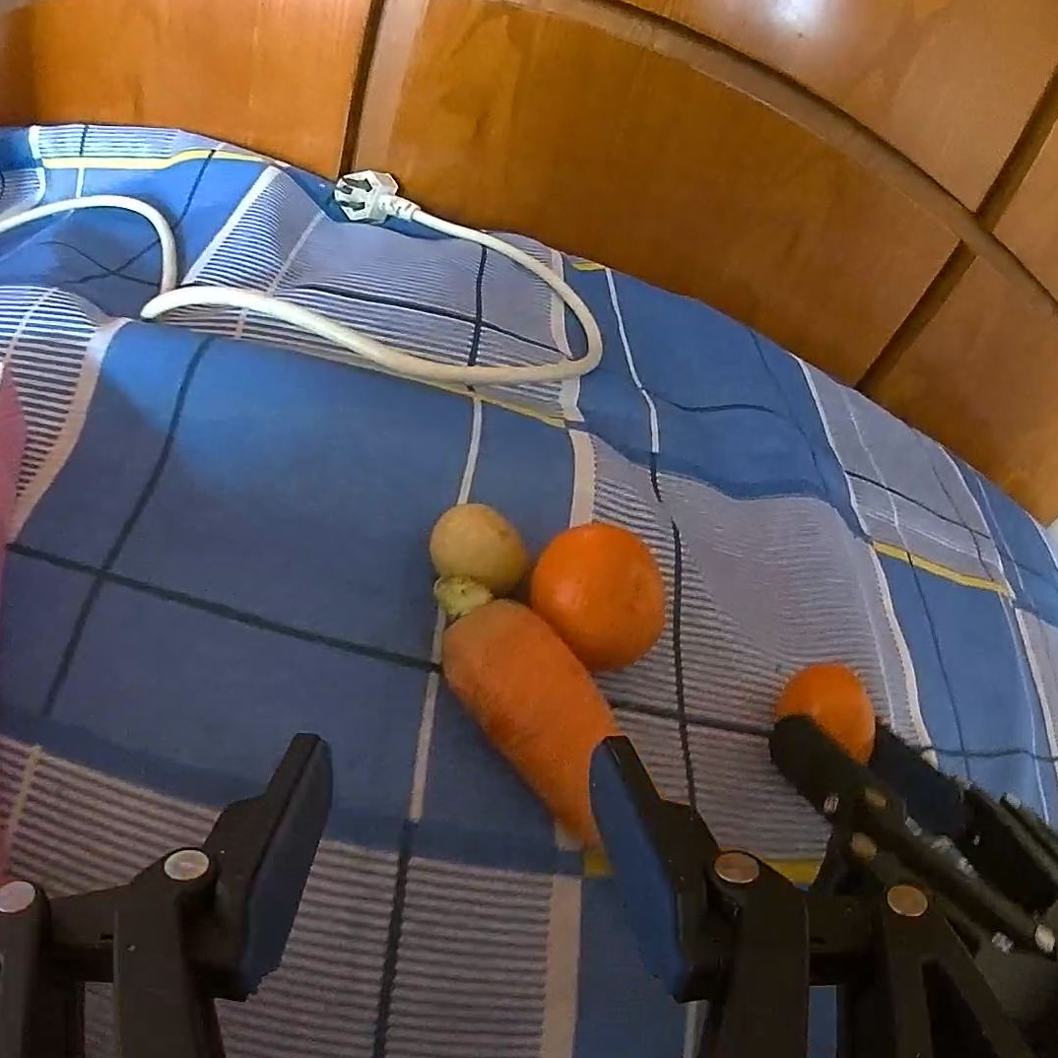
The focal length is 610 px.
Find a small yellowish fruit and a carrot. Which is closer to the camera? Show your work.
Small yellowish fruit: pixel (477, 544), depth ≈ 16.2 cm
Carrot: pixel (515, 677), depth ≈ 14.1 cm
Depths: 14.1 < 16.2
Closer: carrot
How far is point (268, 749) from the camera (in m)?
0.136
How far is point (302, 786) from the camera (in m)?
0.101
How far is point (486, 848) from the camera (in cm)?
13.6
